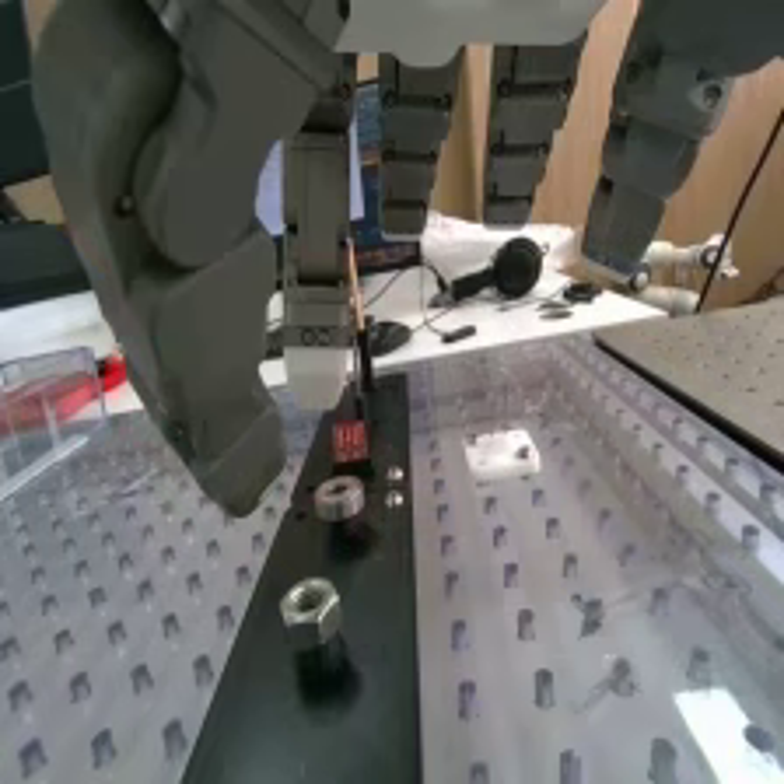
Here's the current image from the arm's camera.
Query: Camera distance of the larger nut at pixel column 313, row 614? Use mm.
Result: Its depth is about 155 mm.
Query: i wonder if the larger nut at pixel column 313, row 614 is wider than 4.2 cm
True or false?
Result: false
